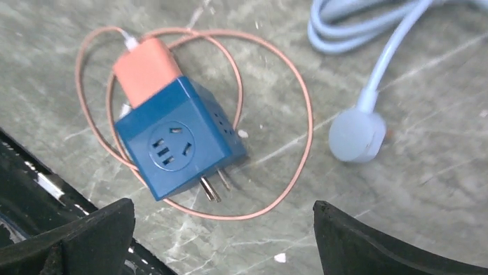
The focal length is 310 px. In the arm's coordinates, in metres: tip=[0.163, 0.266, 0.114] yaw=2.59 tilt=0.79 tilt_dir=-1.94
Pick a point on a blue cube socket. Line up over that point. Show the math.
Blue cube socket: at (177, 135)
Spot straight below the gripper: (251, 178)
Offset right in the image ≈ -0.037 m
Offset up in the image ≈ 0.035 m
Image right, in the arm's axes = (cos(yaw), sin(yaw)) = (cos(2.59), sin(2.59)) = (-0.852, 0.524)
Image up, in the arm's axes = (-sin(yaw), cos(yaw)) = (-0.524, -0.852)
Move = offset right × image right + offset up × image up = -0.037 × (-0.852, 0.524) + 0.035 × (-0.524, -0.852) = (0.013, -0.049) m
New position = tip + move = (0.163, 0.266) + (0.013, -0.049) = (0.176, 0.217) m
Length of the move = √(0.013² + (-0.049)²) = 0.051 m
Lined up before moving (within 0.02 m)? 0.051 ≥ 0.02, so no
